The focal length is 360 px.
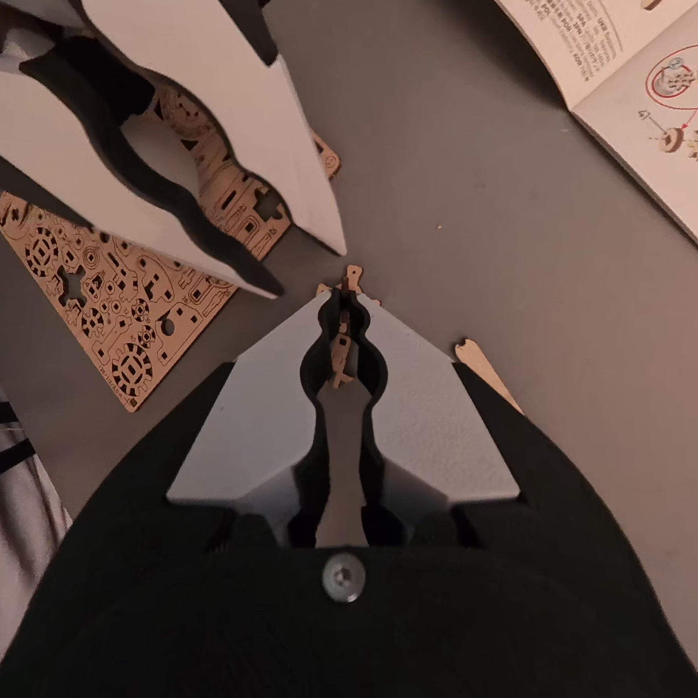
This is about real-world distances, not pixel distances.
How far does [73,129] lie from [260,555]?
0.360ft

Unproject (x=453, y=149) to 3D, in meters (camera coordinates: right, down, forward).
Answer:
(0.041, -0.078, 0.135)

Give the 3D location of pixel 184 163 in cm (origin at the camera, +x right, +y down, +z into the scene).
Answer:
(-6.6, -7.6, 14.0)

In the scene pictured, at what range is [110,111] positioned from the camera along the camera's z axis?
106mm

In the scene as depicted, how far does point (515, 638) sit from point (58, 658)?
0.06 m

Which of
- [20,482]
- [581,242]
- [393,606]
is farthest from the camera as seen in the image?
[20,482]

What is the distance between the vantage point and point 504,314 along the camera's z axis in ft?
0.46

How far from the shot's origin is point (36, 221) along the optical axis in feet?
0.71

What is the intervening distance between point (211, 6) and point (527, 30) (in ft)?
0.32

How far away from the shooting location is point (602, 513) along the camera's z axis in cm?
6.4

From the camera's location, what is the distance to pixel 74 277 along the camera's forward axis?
0.708ft

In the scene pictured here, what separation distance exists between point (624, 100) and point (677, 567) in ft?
0.53

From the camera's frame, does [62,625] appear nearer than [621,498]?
Yes

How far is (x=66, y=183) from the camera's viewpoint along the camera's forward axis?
0.325 feet

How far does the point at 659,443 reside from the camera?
0.13 m

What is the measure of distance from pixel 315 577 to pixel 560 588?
3.5 cm

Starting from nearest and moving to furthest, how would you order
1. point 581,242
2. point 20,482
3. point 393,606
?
point 393,606 < point 581,242 < point 20,482

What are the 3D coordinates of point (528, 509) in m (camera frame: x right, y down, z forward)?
(0.031, 0.027, 0.064)

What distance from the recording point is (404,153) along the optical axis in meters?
0.14

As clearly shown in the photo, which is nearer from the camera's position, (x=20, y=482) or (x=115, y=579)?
(x=115, y=579)

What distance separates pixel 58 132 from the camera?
0.09m

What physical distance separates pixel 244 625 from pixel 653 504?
147mm
